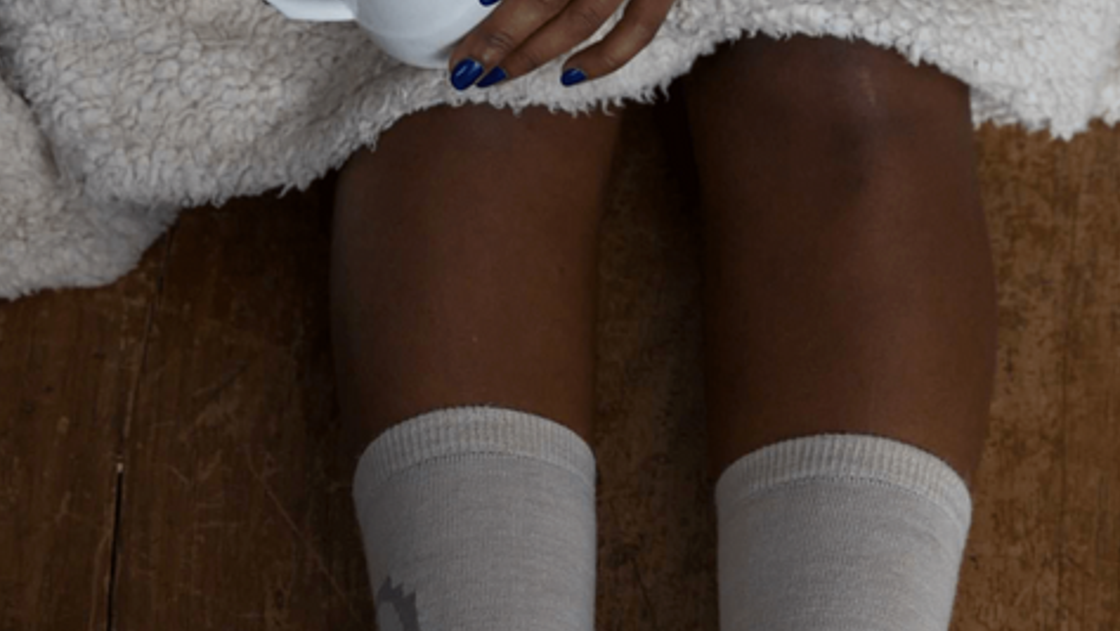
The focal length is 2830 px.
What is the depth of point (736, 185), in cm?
120.1
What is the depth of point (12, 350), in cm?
131.7
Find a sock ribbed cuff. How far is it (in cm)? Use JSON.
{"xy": [847, 464], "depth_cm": 112.4}
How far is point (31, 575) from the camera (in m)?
1.270
